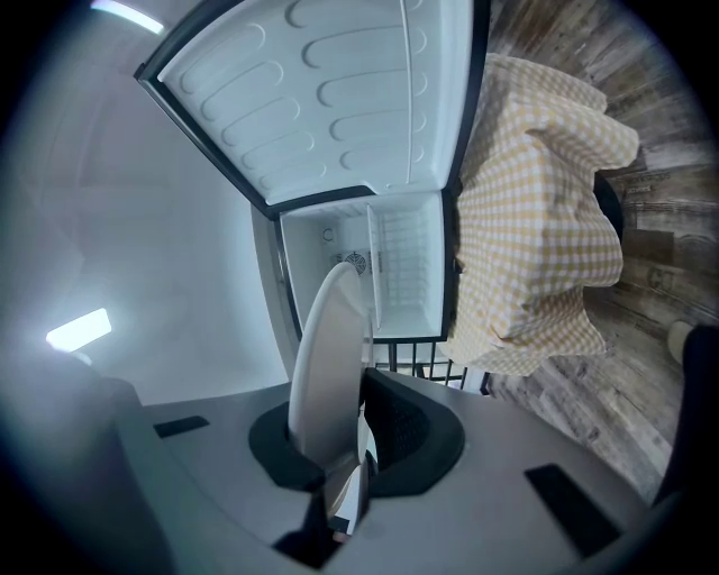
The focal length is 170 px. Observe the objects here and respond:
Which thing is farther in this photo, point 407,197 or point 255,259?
point 255,259

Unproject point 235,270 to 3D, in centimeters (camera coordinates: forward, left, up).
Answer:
(143.1, 120.0, 16.5)

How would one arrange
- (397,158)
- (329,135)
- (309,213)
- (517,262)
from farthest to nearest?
(309,213), (397,158), (329,135), (517,262)

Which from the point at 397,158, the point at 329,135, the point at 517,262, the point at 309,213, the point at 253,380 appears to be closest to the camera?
the point at 517,262

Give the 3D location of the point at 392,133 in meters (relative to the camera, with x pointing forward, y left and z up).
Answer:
(0.213, -0.053, 0.245)

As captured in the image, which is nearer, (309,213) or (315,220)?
(309,213)

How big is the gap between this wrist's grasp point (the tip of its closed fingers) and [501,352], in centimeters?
30.8

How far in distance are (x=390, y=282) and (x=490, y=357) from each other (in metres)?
0.411

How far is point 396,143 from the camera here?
0.755 ft

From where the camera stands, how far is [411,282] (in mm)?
614

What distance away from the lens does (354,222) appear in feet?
1.935

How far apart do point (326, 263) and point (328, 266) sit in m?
0.016

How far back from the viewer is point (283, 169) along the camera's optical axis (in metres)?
0.272

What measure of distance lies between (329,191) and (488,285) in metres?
0.358

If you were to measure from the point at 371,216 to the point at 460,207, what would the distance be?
22.3 cm

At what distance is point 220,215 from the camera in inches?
49.79

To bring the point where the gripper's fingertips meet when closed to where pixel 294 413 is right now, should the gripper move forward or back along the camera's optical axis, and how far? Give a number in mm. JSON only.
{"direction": "back", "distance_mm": 49}

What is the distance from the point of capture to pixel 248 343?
1.681m

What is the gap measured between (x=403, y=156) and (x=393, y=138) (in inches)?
1.57

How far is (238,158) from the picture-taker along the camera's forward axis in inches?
9.09

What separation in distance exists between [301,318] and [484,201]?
54.2 cm

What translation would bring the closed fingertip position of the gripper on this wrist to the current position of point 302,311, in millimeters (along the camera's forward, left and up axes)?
(410, 171, -24)

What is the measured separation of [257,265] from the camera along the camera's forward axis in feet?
4.675

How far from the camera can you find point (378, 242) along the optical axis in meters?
0.597

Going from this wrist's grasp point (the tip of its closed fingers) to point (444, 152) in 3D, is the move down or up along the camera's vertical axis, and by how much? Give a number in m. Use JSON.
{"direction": "up", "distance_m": 0.265}

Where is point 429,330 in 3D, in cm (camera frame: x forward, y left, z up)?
(45.8, -20.1, -12.5)

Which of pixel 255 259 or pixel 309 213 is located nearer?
pixel 309 213
